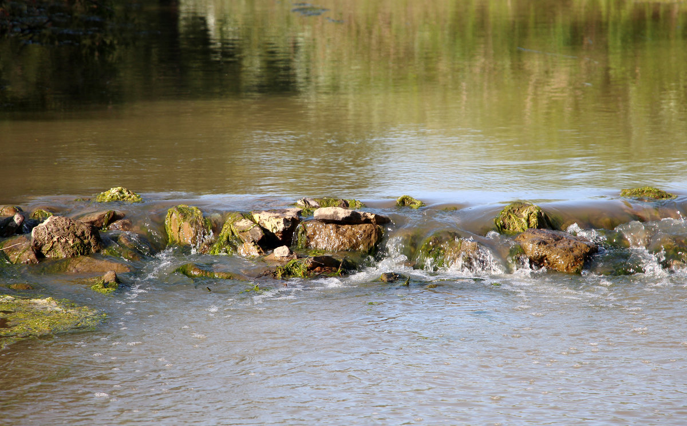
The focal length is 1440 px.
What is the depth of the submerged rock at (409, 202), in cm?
1915.6
